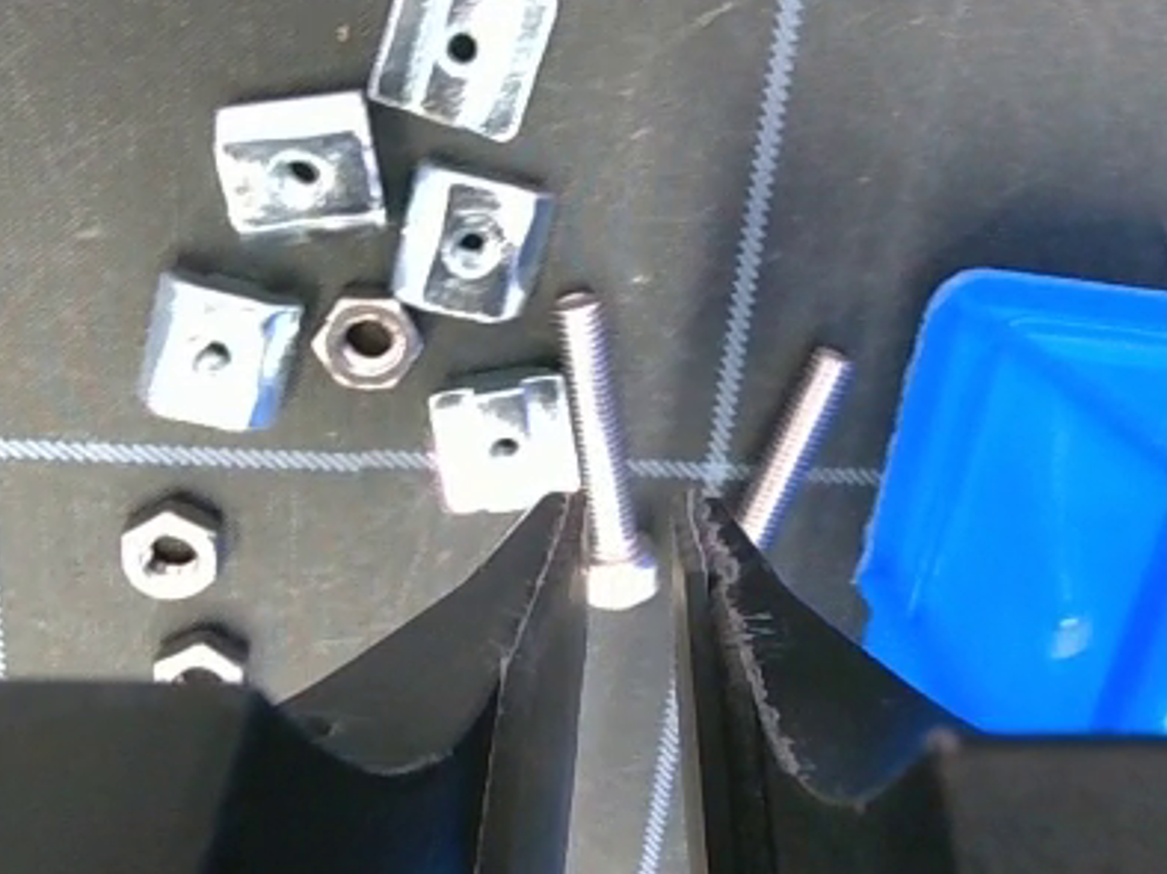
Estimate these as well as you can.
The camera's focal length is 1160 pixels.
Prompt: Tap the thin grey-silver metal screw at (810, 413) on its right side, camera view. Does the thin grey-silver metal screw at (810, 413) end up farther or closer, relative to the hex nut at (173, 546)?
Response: closer

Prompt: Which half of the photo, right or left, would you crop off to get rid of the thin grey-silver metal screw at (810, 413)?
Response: right

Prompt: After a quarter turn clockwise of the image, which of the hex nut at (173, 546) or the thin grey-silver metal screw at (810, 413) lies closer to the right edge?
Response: the thin grey-silver metal screw

